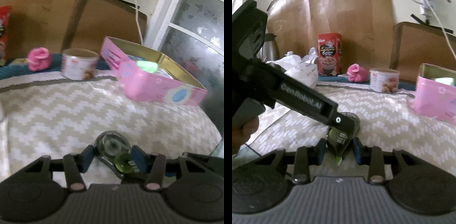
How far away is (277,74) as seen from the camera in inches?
2.64

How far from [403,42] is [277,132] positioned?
1.811ft

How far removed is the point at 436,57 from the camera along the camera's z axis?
0.40 meters

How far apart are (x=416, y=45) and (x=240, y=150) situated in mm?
641

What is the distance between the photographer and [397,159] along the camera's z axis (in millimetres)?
73

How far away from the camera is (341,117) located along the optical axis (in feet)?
0.35

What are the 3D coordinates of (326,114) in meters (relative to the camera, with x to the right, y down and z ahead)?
(-0.014, 0.002, 0.099)

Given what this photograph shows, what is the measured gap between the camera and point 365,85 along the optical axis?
380 millimetres

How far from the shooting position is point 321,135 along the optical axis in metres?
0.18

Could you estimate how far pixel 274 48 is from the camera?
1.876ft

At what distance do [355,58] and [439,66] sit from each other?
375 mm

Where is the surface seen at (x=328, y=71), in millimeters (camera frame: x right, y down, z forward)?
(-62, -171, 519)

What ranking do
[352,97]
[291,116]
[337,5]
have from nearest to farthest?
[291,116] → [352,97] → [337,5]

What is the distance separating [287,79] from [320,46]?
19.17 inches

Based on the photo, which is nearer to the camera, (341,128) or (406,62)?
(341,128)

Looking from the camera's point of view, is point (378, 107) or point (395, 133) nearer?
point (395, 133)

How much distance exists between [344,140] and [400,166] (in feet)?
0.23

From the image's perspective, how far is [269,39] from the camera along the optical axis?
1.748 feet

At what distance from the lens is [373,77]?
324 millimetres

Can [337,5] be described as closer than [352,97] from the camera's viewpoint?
No

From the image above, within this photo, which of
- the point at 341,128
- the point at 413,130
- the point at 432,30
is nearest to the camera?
the point at 341,128

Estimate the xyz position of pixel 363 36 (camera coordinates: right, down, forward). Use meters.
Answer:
(0.092, -0.339, 0.505)

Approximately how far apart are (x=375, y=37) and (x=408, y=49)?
0.511 ft
